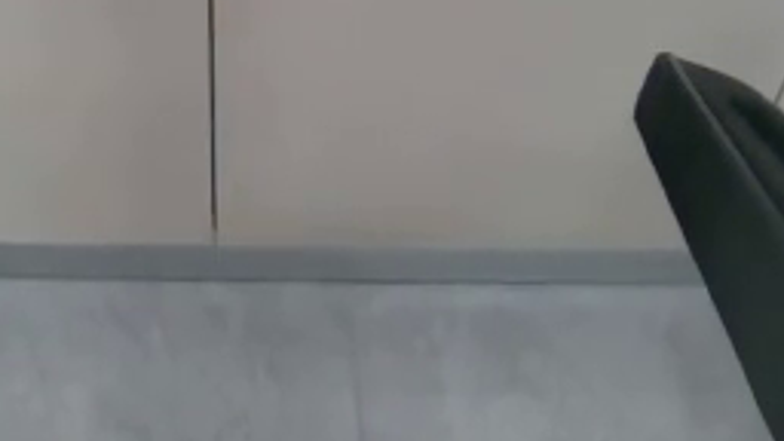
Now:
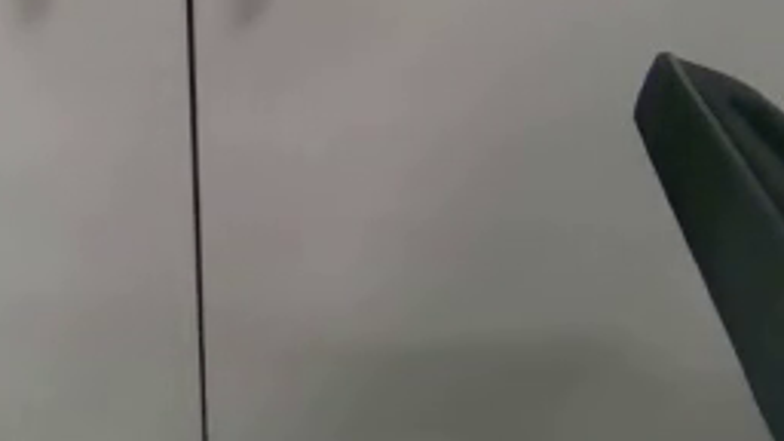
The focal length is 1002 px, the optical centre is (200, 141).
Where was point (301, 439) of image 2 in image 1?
[285, 162]
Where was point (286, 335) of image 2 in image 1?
[273, 51]
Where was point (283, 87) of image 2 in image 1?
out of view
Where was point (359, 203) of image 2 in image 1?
out of view
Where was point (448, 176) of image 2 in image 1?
out of view
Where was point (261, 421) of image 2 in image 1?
[255, 142]
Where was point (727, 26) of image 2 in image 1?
out of view
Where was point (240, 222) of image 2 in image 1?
out of view
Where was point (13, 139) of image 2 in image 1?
out of view
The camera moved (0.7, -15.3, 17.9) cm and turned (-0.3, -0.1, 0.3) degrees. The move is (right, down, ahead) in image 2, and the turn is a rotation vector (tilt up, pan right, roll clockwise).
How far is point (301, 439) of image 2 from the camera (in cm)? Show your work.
Same point in image 1: (285, 162)
Lens distortion: small
Without the rotation = (285, 162) rotated by (0.3, 0.1, -0.3) degrees = (287, 156)
Shift in y = 156 - 439 = -283 px
Pixels from centre = 156 - 141 = 15 px
Depth = (focal length * move down - pixels from centre * move ahead) / shift = (1002 * (-15.3) - 15 * 17.9) / (-283) = (-15330.6 - 268.5) / (-283) = -15599.1 / (-283) = 55.1 cm
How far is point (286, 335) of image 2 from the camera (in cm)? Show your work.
Same point in image 1: (273, 51)
Lens distortion: small
Without the rotation = (273, 51) rotated by (0.3, 0.1, -0.3) degrees = (274, 45)
Shift in y = 45 - 335 = -290 px
Pixels from centre = 45 - 141 = -96 px
Depth = (focal length * move down - pixels from centre * move ahead) / shift = (1002 * (-15.3) - (-96) * 17.9) / (-290) = (-15330.6 - (-1718.4)) / (-290) = -13612.2 / (-290) = 46.9 cm
